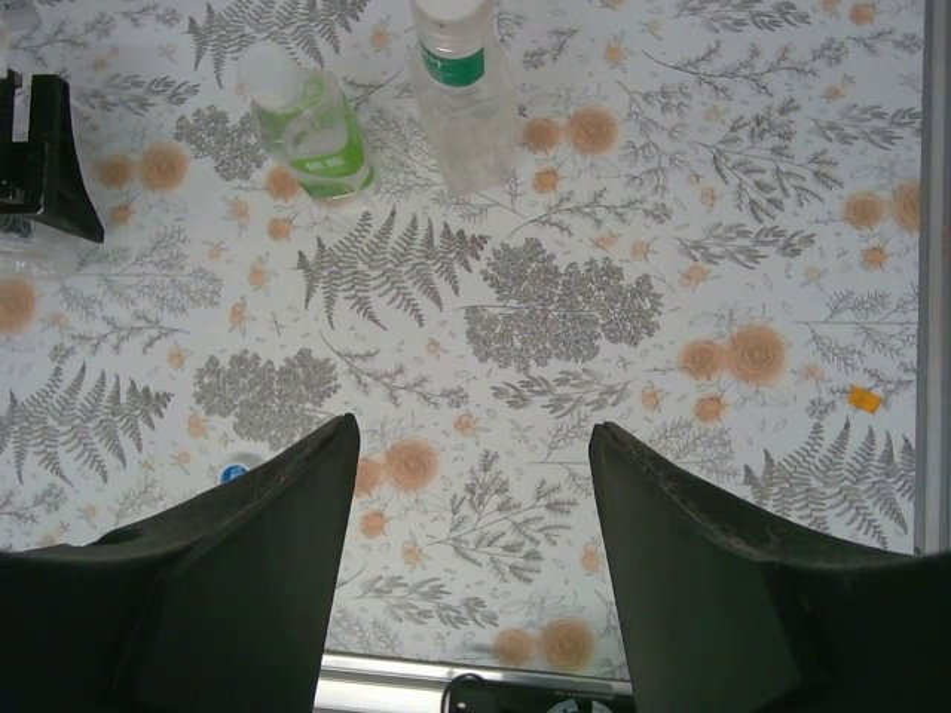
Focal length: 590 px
Which side should I shove the green-tinted plastic bottle at pixel (308,129) from, right or left, so it slides out of the frame across the closer side edge?
1. right
2. left
Answer: 1
If someone assumed the white plastic cap at pixel (269,73) was exactly as large as the green-tinted plastic bottle at pixel (308,129), would they overestimate or underestimate the size of the white plastic cap at pixel (269,73)?
1. underestimate
2. overestimate
Answer: 2
With only a small cloth at hand, which would be harder to cover completely, the green-tinted plastic bottle at pixel (308,129) or the white plastic cap at pixel (269,73)?
1. the green-tinted plastic bottle
2. the white plastic cap
Answer: 1
